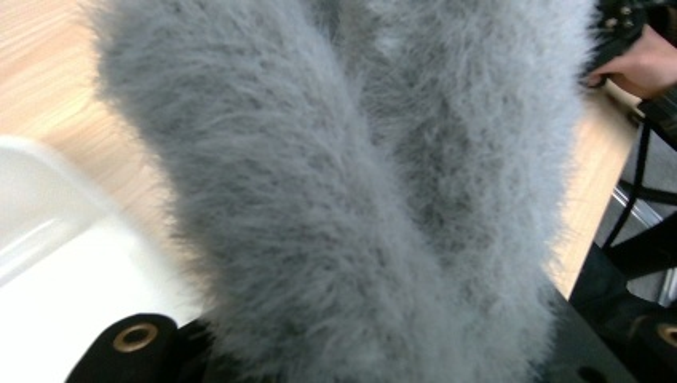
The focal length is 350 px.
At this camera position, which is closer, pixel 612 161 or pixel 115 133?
pixel 115 133

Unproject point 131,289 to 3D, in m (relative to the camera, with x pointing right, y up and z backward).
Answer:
(-0.144, -0.070, -0.242)

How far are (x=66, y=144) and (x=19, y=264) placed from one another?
0.296 feet

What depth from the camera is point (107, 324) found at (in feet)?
0.76

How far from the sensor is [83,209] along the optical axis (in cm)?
24.9

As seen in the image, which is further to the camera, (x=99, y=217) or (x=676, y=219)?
(x=676, y=219)

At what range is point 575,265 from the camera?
1.194 feet

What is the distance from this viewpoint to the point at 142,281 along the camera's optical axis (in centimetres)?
24.5

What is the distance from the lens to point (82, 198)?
0.25 metres

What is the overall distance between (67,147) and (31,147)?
0.02 metres

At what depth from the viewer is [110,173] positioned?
0.862 feet

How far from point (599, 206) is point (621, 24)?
7.83 inches

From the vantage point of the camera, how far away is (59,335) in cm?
22.2

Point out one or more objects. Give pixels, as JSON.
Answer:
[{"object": "fur", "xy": [352, 184]}]

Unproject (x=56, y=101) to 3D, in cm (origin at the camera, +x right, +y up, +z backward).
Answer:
(-22.0, 7.0, -26.9)

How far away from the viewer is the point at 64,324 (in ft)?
0.74

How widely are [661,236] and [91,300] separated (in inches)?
27.72

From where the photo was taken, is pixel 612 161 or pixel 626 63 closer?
pixel 626 63
